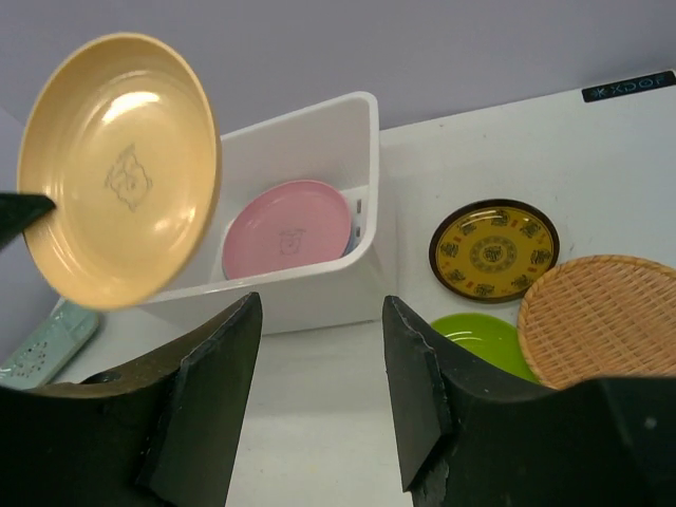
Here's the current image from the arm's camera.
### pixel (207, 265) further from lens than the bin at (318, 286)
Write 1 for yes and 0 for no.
1

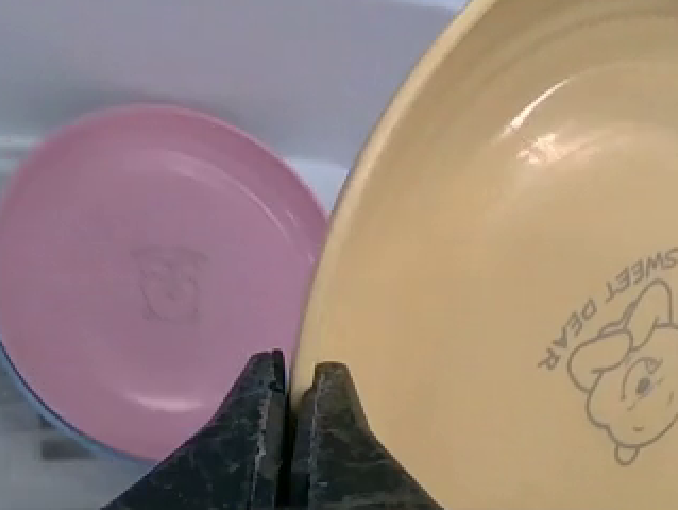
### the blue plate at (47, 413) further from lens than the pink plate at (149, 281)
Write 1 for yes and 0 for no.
0

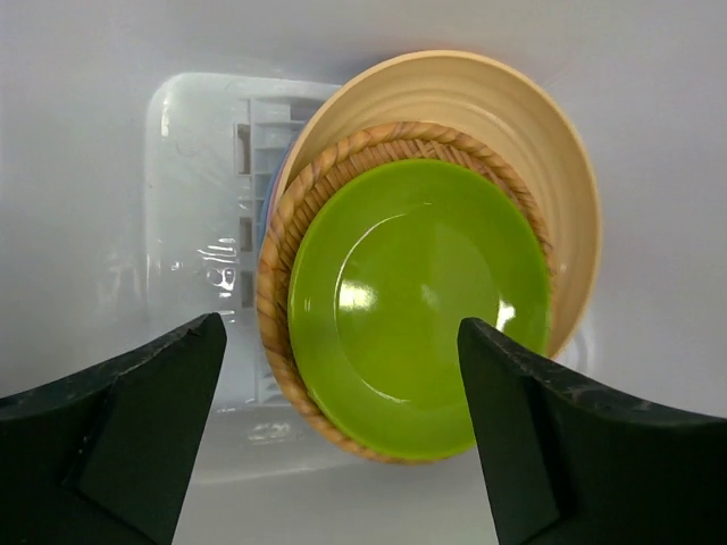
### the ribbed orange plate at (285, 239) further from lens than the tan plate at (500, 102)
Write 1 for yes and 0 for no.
0

